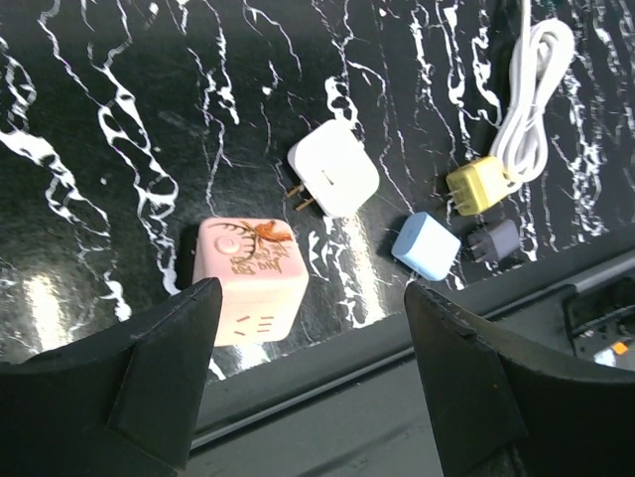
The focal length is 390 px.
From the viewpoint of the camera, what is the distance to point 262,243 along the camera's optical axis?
0.735 ft

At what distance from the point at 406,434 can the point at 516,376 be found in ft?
0.965

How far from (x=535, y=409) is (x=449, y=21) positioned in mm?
397

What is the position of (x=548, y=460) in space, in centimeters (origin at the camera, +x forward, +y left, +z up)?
(6.4, -3.8, -3.7)

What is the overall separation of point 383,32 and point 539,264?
28.5 cm

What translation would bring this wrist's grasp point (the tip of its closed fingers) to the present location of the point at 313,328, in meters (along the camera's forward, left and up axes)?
(0.149, 0.003, -0.047)

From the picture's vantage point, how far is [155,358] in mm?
89

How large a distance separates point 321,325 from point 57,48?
0.255 metres

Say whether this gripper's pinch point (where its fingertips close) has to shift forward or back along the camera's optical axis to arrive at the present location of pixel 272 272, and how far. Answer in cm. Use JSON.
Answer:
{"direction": "forward", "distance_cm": 6.1}

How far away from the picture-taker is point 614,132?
1.545 ft

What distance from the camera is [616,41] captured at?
1.571 feet

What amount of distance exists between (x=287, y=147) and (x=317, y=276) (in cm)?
10.2

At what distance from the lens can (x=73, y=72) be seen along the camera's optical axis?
239mm

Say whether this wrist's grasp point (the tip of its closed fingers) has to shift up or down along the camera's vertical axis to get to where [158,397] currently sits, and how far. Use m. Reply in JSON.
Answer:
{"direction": "down", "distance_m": 0.018}

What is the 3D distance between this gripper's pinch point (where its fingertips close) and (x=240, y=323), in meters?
0.086

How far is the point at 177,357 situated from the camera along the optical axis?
0.339 feet

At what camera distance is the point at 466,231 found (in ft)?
1.203

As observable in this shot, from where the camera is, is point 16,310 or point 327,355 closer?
point 16,310

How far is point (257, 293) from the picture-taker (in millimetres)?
207

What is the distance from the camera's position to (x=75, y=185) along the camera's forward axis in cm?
23.7

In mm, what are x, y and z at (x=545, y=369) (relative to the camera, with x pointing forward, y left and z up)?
(69, -41, -23)

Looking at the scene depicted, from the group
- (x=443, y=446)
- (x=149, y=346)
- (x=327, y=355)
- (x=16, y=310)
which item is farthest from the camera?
(x=327, y=355)

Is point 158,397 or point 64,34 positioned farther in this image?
point 64,34

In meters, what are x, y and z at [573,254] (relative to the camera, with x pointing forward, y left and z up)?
(0.436, -0.291, -0.014)

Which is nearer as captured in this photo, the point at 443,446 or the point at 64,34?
the point at 443,446

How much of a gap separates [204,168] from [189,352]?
183 millimetres

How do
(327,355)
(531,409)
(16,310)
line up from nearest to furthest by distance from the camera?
1. (531,409)
2. (16,310)
3. (327,355)
